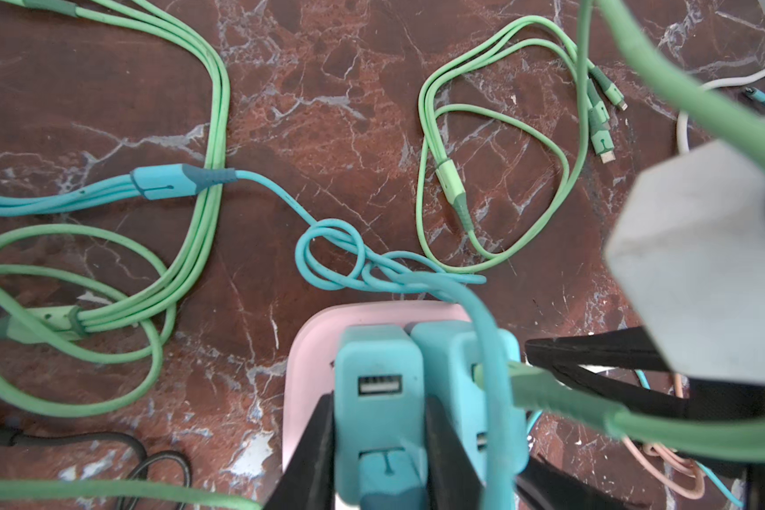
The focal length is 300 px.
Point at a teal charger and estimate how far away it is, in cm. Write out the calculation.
Pixel: (378, 400)
Edge pixels: (334, 416), (424, 413)
Apparent size = √((424 − 334)² + (416 − 413)²) = 90 px
Real size ≈ 2.5 cm
Distance from the camera = focal length × real size ÷ apparent size = 300 × 2.5 ÷ 90 = 8.3 cm
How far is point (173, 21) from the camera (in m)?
0.157
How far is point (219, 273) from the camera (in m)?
0.148
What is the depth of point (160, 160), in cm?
14.9
